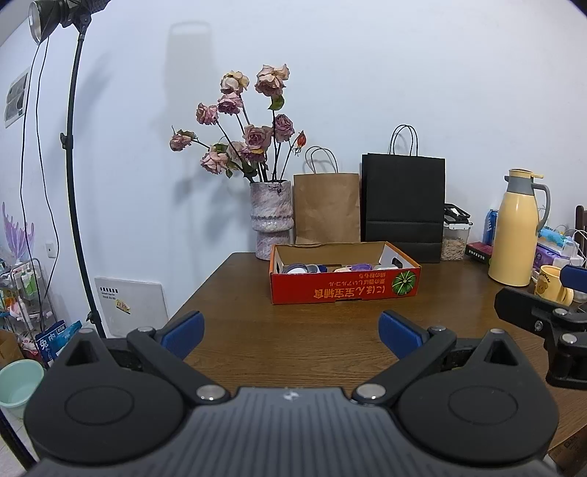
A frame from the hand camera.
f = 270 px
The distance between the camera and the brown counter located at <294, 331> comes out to 47 centimetres.
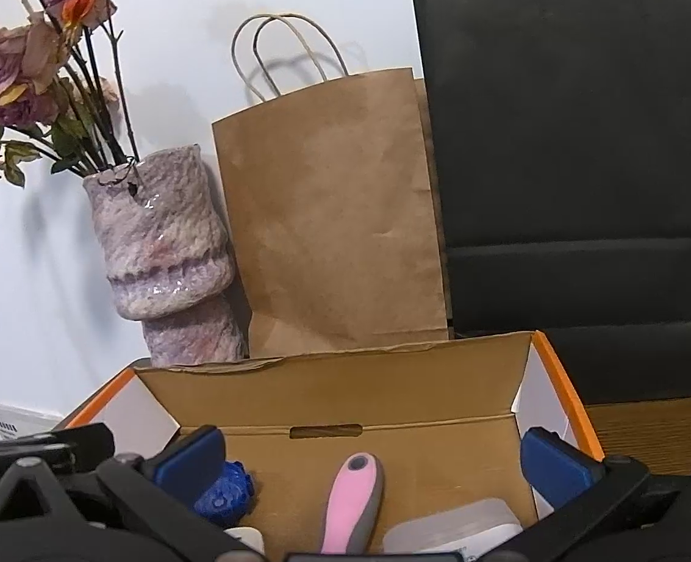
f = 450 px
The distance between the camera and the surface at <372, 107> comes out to 35 centimetres.
